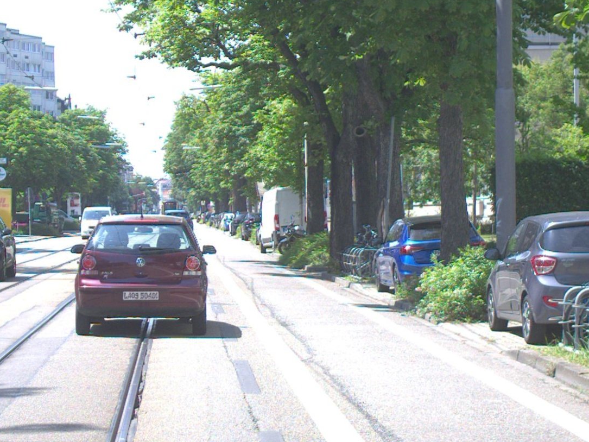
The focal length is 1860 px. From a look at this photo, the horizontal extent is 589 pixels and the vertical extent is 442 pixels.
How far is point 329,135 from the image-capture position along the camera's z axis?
2320 inches

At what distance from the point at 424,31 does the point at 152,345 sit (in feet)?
32.5

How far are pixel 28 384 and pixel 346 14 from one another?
75.8 ft

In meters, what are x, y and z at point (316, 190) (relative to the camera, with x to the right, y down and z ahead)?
(0.83, -1.13, 70.15)

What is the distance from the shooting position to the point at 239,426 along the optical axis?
13215 millimetres

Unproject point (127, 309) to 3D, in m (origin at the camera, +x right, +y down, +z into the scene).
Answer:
(-1.95, 1.03, 21.72)

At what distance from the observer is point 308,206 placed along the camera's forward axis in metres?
70.2

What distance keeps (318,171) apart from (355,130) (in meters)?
17.8

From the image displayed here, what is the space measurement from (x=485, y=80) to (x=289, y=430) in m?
16.2

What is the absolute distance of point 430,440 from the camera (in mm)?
12547

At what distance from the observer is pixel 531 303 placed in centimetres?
2251

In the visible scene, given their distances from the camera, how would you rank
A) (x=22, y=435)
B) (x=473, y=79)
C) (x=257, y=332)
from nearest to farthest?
(x=22, y=435) → (x=257, y=332) → (x=473, y=79)

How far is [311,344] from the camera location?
20.8 metres

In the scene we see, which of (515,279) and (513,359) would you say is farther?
(515,279)

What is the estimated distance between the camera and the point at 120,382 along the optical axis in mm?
16244

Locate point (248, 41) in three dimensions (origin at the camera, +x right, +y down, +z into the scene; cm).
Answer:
(-152, -587, 6133)

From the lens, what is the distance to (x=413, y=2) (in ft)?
93.4

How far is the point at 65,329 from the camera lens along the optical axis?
23.6 meters

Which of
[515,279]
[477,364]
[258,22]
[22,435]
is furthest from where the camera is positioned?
[258,22]

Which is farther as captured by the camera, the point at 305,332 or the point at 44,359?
the point at 305,332

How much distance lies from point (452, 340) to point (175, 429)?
9544 mm

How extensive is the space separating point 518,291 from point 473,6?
649 cm
